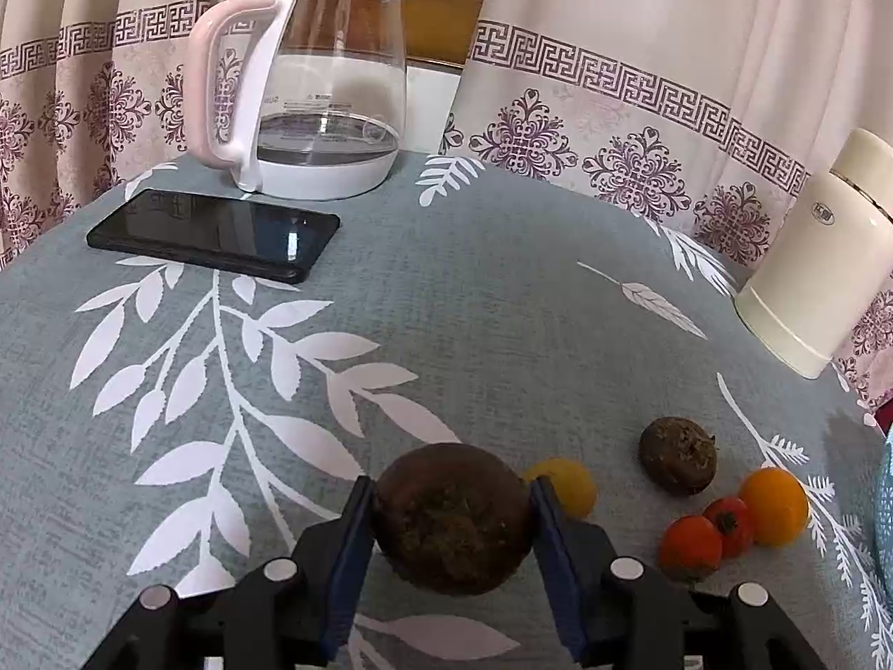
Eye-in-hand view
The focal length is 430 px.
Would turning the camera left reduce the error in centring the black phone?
yes
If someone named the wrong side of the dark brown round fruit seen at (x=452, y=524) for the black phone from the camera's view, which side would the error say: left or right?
right
